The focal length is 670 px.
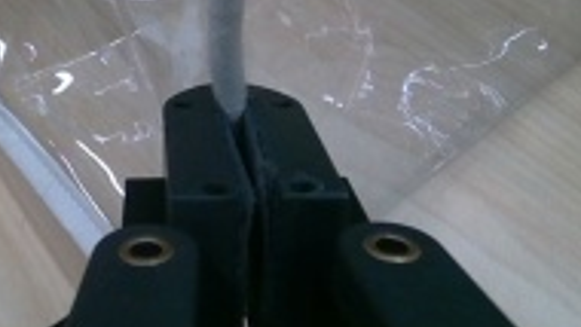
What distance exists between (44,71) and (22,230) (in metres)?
0.061

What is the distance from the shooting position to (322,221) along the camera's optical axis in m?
0.082

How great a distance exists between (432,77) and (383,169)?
4.3cm

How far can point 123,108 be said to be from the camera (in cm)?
22.1

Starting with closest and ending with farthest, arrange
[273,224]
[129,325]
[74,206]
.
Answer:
[129,325], [273,224], [74,206]

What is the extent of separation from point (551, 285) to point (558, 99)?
0.069 meters

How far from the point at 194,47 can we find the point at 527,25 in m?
0.125

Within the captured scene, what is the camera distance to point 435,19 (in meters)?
0.258

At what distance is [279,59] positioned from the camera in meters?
0.240

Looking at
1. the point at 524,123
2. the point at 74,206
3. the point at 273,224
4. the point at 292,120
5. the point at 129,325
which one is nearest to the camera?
the point at 129,325

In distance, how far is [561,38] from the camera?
0.855 feet

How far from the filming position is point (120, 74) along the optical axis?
22.7 centimetres

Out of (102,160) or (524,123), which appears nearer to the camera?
(102,160)

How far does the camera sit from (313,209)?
3.22 inches

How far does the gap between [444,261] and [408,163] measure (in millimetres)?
152

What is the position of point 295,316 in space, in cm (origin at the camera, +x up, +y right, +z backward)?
(-1.8, 0.0, -8.3)

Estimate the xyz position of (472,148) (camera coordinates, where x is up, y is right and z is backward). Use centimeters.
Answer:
(0.6, 5.8, -23.2)

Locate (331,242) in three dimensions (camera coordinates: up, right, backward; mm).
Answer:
(-9, 4, -83)

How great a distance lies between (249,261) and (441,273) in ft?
0.077

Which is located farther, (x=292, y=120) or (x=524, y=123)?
(x=524, y=123)

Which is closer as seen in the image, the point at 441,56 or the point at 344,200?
the point at 344,200

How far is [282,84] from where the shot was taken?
0.235 meters

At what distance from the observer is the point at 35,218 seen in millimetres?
198
